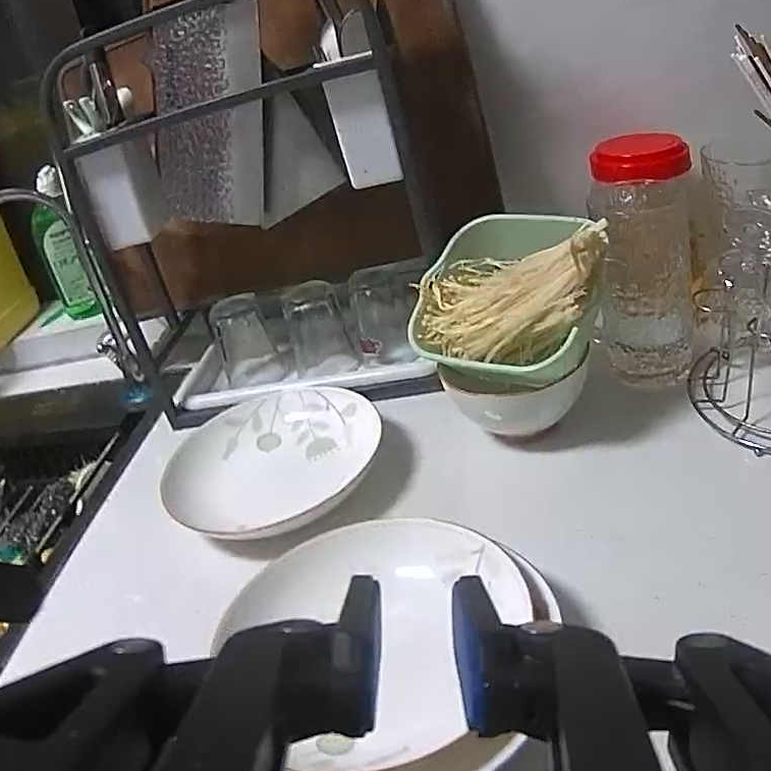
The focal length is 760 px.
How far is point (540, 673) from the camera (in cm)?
9.2
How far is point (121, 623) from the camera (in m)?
0.508
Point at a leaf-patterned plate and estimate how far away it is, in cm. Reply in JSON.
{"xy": [275, 460], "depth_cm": 63.6}
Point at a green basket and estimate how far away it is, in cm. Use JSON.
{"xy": [496, 235], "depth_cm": 58.5}
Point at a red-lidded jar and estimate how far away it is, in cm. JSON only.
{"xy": [638, 171], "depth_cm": 60.5}
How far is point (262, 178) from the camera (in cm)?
58.8
